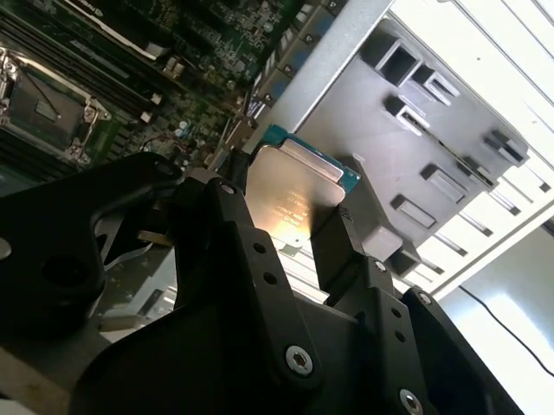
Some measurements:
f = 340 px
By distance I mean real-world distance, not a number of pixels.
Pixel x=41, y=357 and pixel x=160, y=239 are 2.1 inches apart.
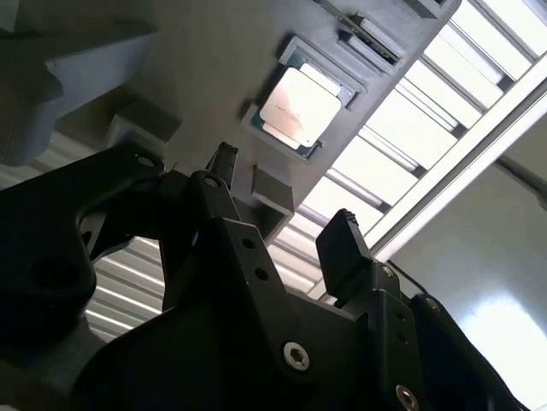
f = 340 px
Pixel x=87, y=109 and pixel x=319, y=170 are 6.6 inches apart.
